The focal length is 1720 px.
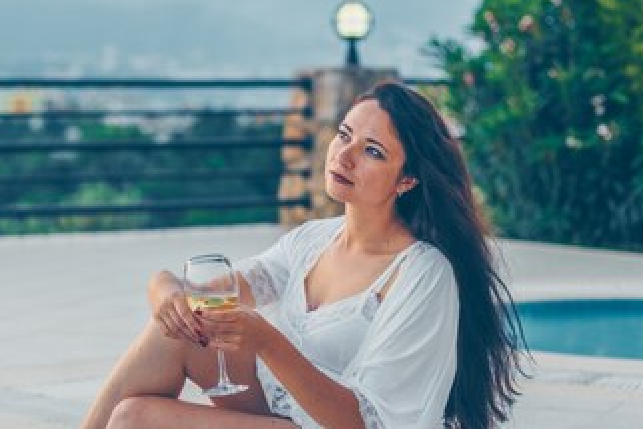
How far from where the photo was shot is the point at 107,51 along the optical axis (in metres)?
45.2

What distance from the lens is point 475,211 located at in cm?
364

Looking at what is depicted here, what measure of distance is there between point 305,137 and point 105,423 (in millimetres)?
7719

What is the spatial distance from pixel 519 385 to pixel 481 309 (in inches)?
78.8

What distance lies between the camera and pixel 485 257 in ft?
11.9

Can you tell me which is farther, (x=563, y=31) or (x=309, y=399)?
(x=563, y=31)

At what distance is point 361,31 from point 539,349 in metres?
4.46

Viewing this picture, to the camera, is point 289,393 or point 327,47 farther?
point 327,47

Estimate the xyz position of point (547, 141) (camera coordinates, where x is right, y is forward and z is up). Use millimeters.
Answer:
(1365, 10456, 441)

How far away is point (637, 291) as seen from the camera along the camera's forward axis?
8.36m

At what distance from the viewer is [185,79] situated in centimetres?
1185

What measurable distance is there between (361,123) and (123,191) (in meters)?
24.4

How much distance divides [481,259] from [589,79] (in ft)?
23.3

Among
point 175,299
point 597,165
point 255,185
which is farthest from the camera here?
point 255,185

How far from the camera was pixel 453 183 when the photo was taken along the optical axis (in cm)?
361

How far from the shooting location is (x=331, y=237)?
3829 mm

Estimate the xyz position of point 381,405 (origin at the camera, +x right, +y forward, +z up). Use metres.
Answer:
(0.12, 3.40, -0.38)

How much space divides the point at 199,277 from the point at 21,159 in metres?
27.6

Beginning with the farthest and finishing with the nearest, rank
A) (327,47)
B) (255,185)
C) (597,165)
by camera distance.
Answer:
(327,47)
(255,185)
(597,165)

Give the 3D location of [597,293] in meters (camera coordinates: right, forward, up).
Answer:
(1.32, 8.28, -0.38)

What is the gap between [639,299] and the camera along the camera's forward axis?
8.24 m

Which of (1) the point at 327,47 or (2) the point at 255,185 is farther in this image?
(1) the point at 327,47

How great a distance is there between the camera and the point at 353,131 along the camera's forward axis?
356 centimetres
